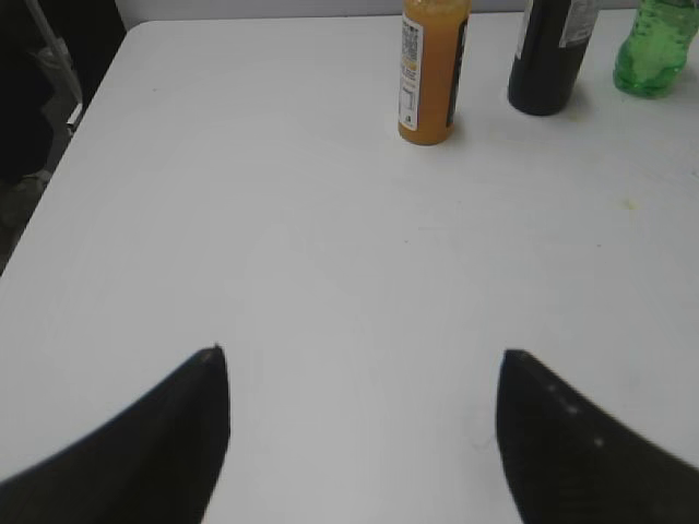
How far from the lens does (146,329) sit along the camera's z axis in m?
0.382

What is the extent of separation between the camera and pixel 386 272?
0.407 m

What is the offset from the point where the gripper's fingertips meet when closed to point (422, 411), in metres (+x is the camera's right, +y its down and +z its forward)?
(0.043, 0.069, 0.218)

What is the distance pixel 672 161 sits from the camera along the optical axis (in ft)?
1.559

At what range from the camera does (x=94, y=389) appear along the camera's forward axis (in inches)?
13.94

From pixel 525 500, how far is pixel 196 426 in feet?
0.209

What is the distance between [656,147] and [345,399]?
0.364 m

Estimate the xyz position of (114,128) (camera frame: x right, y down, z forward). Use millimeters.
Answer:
(-230, -113, 528)

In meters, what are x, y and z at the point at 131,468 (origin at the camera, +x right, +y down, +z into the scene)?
(-0.030, 0.031, 0.075)

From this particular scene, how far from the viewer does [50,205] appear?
0.462 metres

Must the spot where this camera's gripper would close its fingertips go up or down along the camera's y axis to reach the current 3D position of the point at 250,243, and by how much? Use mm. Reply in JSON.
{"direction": "up", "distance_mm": 35}

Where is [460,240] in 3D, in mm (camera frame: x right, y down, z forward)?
(87, -3, 424)

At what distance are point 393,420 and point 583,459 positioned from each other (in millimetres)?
267

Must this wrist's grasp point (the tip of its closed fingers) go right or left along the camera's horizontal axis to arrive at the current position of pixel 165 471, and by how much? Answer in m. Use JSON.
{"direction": "left", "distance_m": 0.032}

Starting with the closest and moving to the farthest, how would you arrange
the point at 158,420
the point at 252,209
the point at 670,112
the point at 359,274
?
the point at 158,420
the point at 359,274
the point at 252,209
the point at 670,112

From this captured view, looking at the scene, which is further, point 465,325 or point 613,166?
point 613,166

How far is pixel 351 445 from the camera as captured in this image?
12.83 inches

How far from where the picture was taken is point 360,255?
418 millimetres

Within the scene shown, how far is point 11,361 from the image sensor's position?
368 millimetres

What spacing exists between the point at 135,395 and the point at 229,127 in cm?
27.5

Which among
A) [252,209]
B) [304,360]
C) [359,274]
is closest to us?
[304,360]

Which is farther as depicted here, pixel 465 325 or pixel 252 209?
pixel 252 209

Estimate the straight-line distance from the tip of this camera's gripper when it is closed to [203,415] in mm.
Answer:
35

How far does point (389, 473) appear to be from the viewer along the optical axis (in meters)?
0.315

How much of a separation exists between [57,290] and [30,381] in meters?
0.073

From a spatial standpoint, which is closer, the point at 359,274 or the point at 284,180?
the point at 359,274

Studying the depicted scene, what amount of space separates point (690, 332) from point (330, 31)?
18.84 inches
